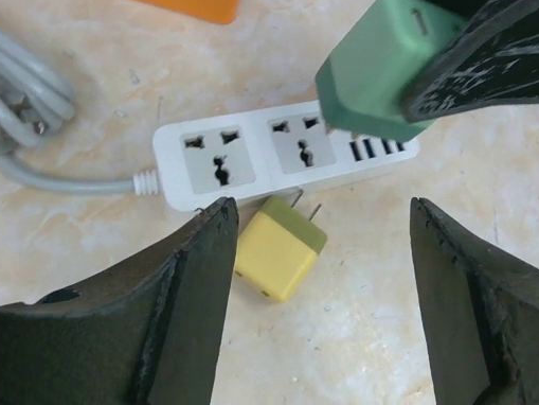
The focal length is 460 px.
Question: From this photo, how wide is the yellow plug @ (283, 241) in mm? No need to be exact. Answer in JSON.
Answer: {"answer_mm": 40}

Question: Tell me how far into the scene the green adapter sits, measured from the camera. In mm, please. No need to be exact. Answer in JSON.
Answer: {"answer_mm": 132}

